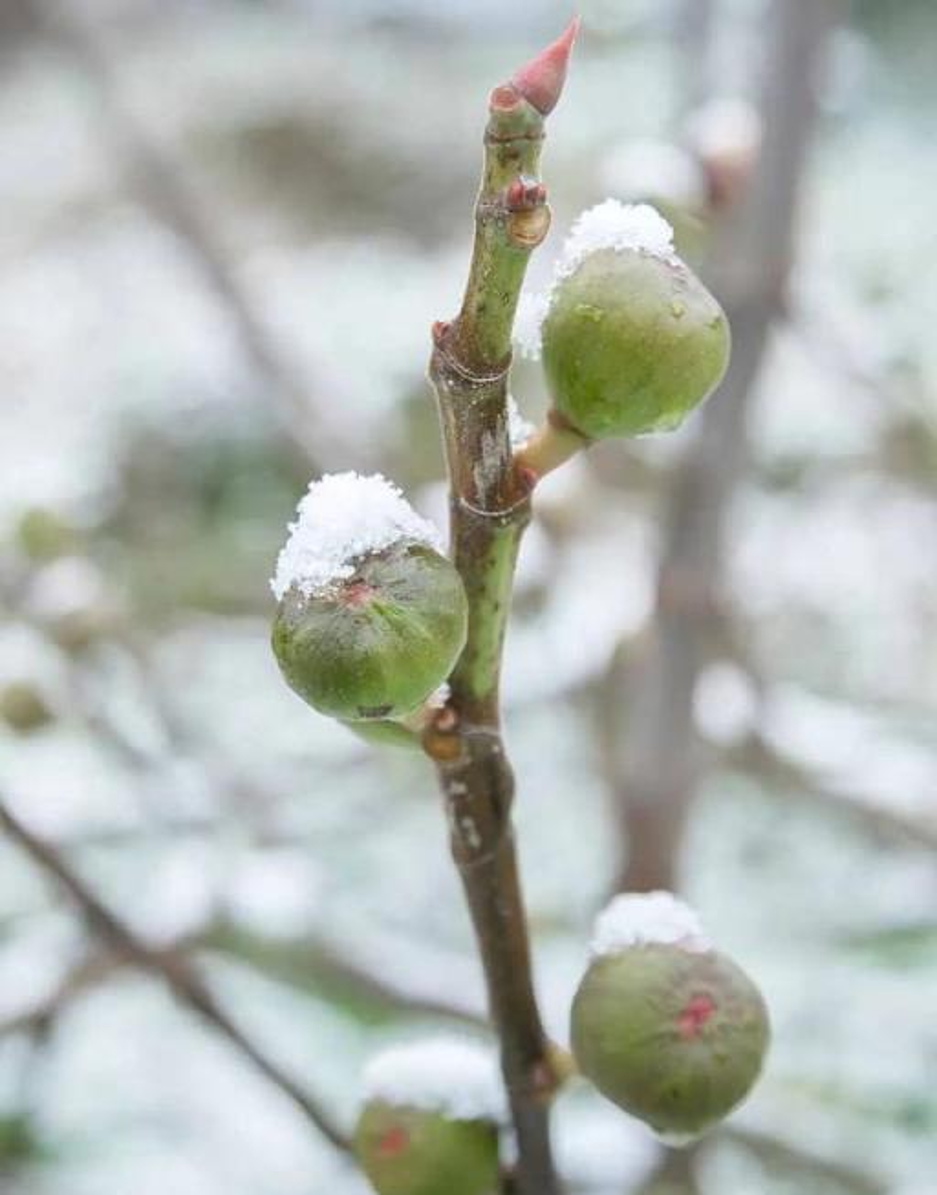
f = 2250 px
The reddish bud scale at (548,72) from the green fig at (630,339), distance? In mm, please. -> 48mm
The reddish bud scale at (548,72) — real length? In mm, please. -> 11mm
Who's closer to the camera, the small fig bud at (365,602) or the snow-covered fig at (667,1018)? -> The small fig bud
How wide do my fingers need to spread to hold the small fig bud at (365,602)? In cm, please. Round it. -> 2cm
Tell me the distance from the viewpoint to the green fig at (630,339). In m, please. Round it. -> 0.29m
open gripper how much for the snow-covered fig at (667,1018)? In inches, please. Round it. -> 1in
